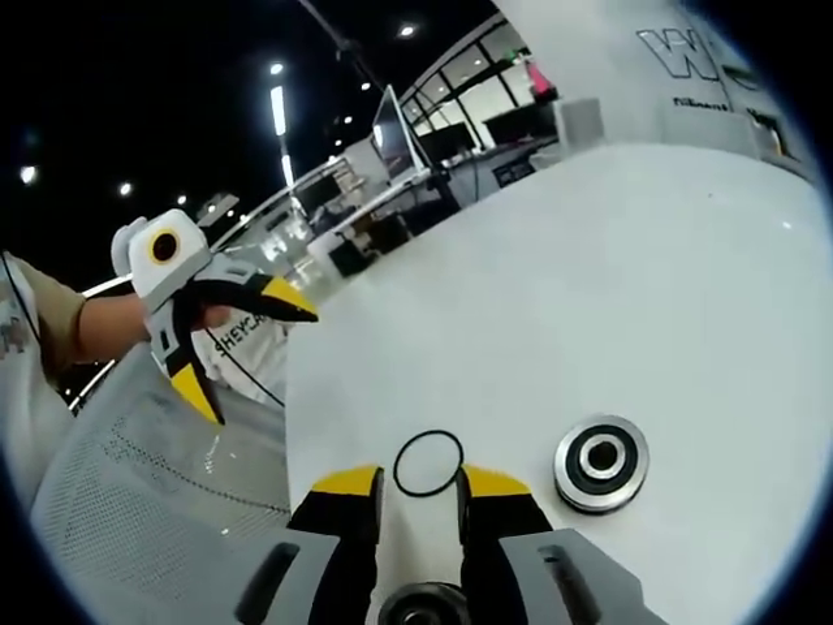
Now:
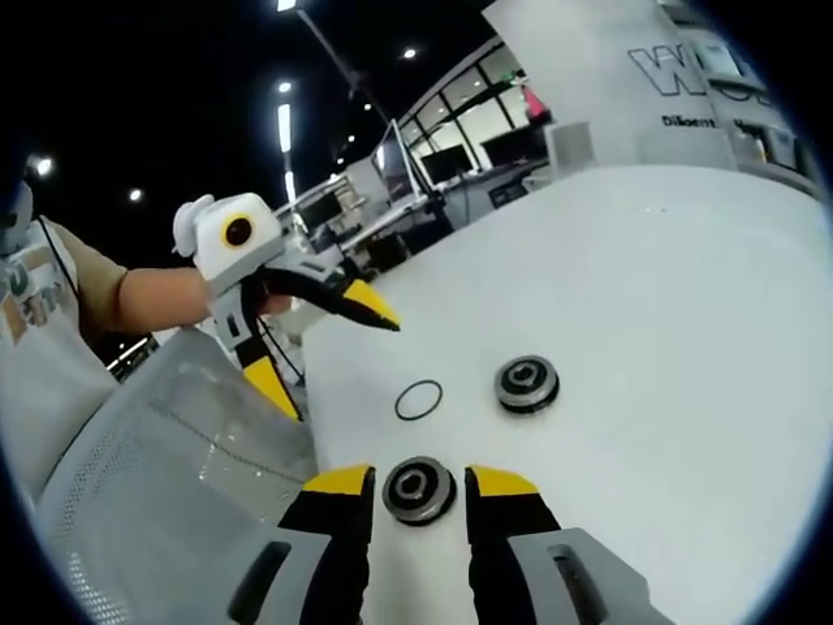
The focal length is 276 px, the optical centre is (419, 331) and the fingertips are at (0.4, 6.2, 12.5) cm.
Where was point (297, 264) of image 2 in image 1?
[222, 272]
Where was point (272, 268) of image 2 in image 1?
[200, 280]
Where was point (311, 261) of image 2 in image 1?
[237, 266]
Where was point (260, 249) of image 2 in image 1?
[187, 262]
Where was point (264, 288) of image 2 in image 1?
[200, 300]
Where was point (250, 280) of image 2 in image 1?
[182, 294]
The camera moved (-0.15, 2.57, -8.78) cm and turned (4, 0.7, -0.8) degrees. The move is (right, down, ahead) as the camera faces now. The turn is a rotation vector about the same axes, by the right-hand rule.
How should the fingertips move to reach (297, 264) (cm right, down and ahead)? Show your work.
Match in image 1: (222, 272)
Lens distortion: too large to triangulate
Depth by eye ≈ 20.7 cm
Right of the camera ≈ -10.1 cm
Down from the camera ≈ -5.5 cm
From the fingertips = (right, down, depth) − fingertips = (-10.1, -5.5, 20.7) − (0.4, 6.2, 12.5) = (-10.5, -11.7, 8.2) cm
If I closed now, would that point be between the fingertips? no
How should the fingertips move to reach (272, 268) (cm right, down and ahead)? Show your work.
Match in image 1: (200, 280)
Lens distortion: too large to triangulate
Depth by eye ≈ 20.2 cm
Right of the camera ≈ -12.2 cm
Down from the camera ≈ -5.2 cm
From the fingertips = (right, down, depth) − fingertips = (-12.2, -5.2, 20.2) − (0.4, 6.2, 12.5) = (-12.6, -11.4, 7.7) cm
If I closed now, would that point be between the fingertips? no
